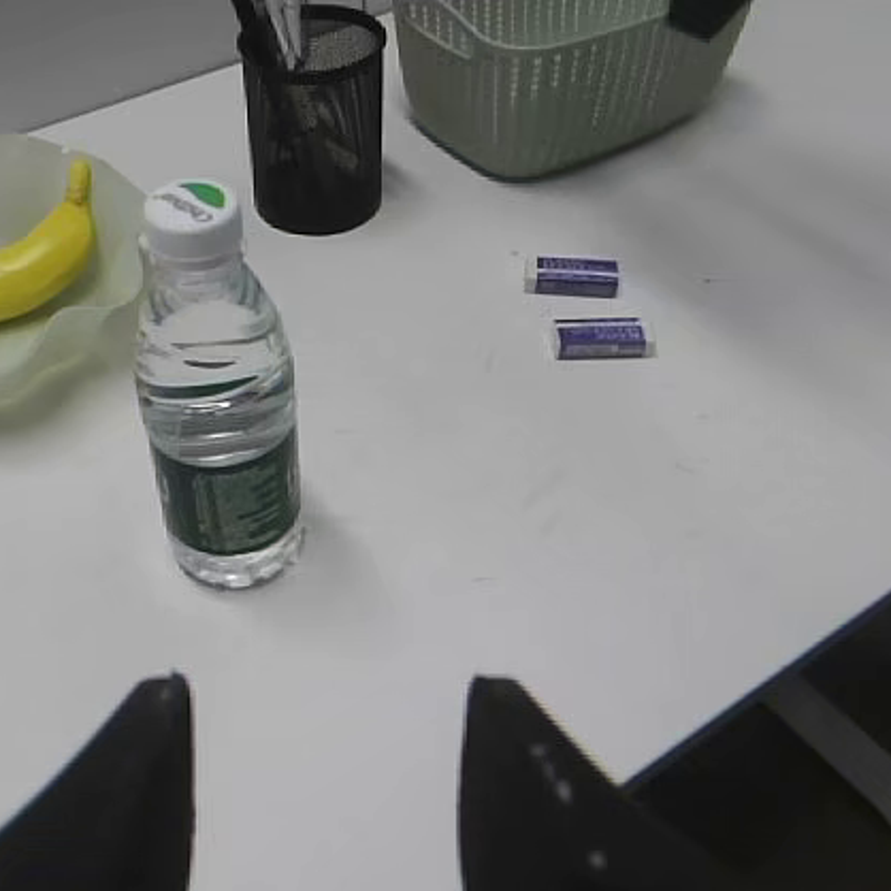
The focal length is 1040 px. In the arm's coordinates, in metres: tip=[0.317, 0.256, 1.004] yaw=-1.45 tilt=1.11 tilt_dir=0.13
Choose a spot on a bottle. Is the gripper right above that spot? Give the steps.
Bottle: at (212, 359)
Spot straight below the gripper: below the picture
Error right in the picture ≈ -0.038 m
Error up in the picture ≈ 0.211 m
Picture right, in the arm's axes = (cos(yaw), sin(yaw)) = (cos(-1.45), sin(-1.45)) = (0.121, -0.993)
Picture up, in the arm's axes = (-sin(yaw), cos(yaw)) = (0.993, 0.121)
Move = error right · picture right + error up · picture up = -0.038 · (0.121, -0.993) + 0.211 · (0.993, 0.121) = (0.205, 0.063) m
Goal = tip + move = (0.317, 0.256) + (0.205, 0.063) = (0.522, 0.319) m
Length of the move = √(0.205² + 0.063²) = 0.214 m
Lined up (within 0.02 m)? 0.214 ≥ 0.02, so no
